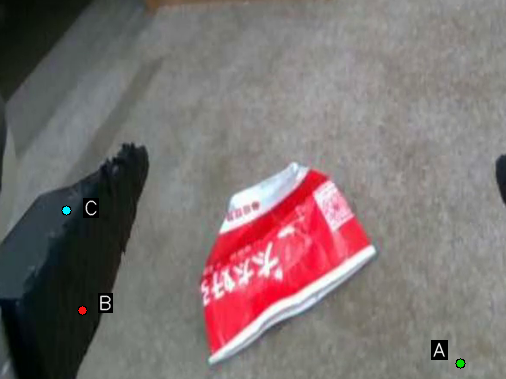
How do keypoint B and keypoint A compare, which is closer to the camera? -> Keypoint B.
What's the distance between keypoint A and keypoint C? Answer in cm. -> 30.6 cm.
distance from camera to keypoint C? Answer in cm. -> 9.3 cm.
